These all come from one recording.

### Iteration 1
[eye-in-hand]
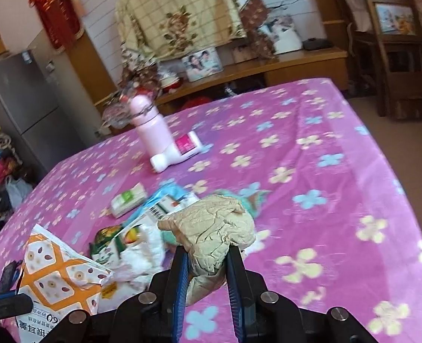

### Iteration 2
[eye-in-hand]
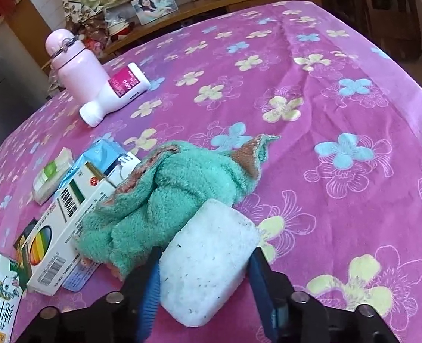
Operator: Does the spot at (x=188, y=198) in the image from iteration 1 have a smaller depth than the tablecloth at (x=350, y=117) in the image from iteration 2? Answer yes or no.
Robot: no
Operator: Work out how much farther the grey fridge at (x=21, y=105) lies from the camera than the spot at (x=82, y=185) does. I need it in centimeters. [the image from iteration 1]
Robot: 67.4

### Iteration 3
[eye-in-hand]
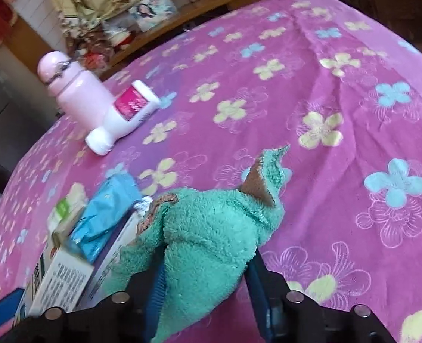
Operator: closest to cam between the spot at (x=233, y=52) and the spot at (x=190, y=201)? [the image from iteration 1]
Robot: spot at (x=190, y=201)
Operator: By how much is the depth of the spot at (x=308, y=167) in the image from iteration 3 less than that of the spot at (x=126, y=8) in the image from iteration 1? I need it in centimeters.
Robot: 115.5
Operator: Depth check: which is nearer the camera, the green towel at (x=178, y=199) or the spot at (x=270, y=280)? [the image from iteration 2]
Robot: spot at (x=270, y=280)
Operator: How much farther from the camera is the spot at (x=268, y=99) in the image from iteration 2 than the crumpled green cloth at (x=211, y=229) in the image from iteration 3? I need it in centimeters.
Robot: 11.7
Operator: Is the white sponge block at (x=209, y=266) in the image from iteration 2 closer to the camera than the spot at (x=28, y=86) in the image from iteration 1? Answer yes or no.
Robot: yes
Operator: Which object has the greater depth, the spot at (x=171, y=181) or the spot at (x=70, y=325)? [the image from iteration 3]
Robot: spot at (x=171, y=181)
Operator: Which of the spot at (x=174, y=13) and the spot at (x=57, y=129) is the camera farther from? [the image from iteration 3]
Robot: spot at (x=174, y=13)
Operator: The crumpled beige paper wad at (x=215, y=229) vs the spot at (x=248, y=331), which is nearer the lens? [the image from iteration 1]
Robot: spot at (x=248, y=331)
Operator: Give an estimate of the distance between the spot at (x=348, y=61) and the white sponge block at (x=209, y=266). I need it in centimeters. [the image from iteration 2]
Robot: 27.0
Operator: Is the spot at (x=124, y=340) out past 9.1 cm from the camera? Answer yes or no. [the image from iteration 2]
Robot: no
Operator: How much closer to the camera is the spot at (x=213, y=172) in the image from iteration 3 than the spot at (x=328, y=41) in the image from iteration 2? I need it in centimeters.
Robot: 7.7
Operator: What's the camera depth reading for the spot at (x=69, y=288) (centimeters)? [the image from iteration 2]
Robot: 14.0
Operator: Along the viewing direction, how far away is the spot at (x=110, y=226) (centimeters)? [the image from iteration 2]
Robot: 13.3
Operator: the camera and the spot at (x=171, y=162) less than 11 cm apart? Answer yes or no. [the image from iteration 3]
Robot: no
